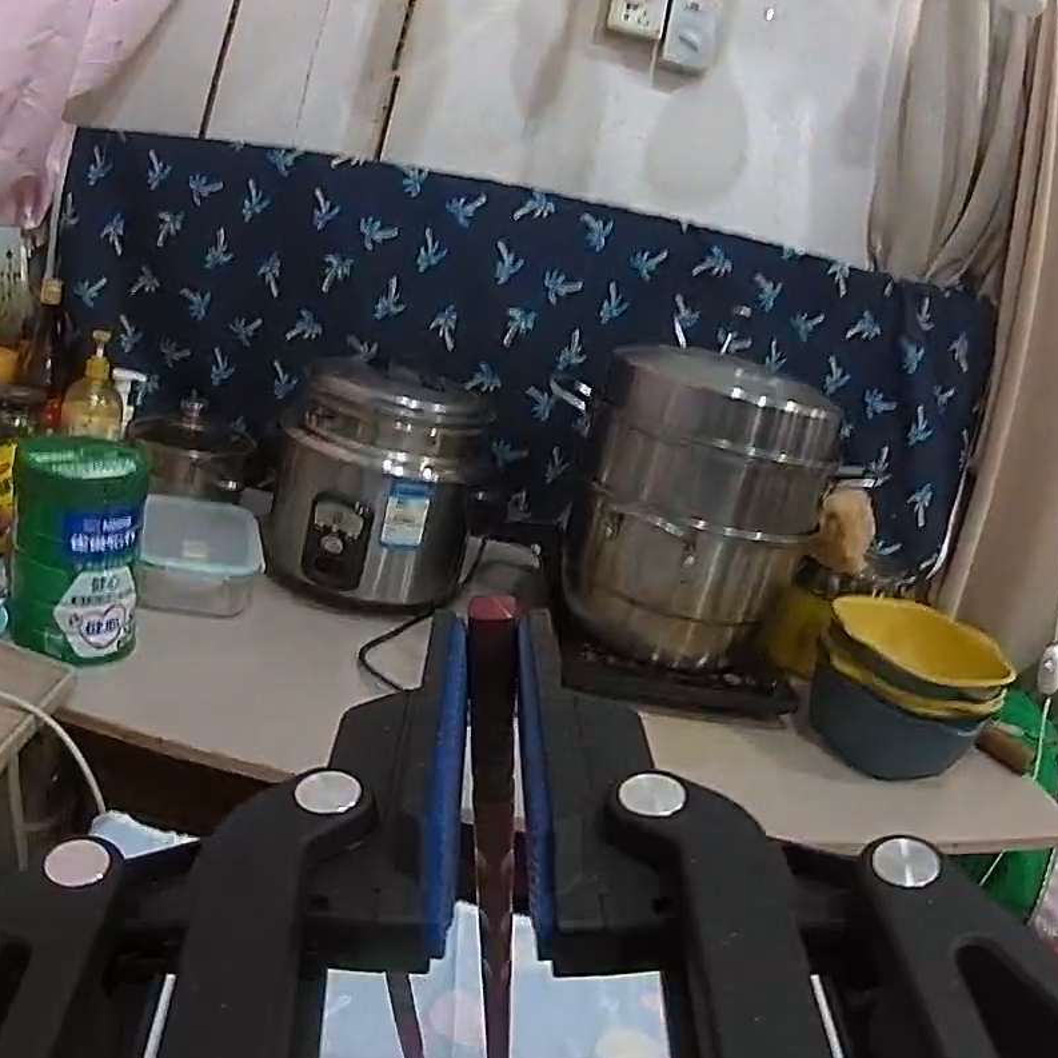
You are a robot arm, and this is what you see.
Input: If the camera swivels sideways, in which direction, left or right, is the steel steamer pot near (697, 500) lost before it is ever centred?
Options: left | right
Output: left
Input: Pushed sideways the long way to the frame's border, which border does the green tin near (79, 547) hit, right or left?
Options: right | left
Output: right
